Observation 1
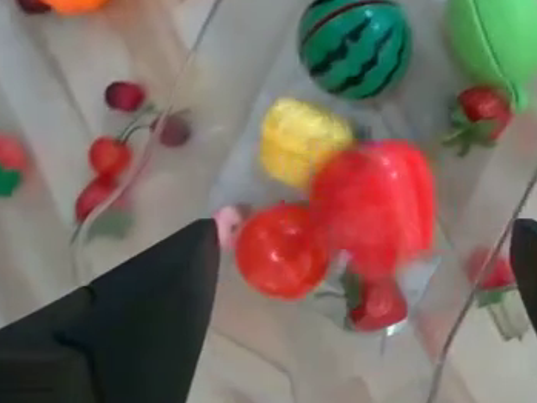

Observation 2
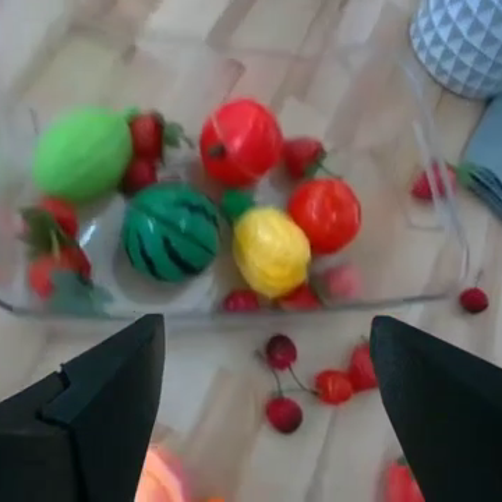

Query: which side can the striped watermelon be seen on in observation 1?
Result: right
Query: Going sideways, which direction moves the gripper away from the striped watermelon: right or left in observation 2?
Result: right
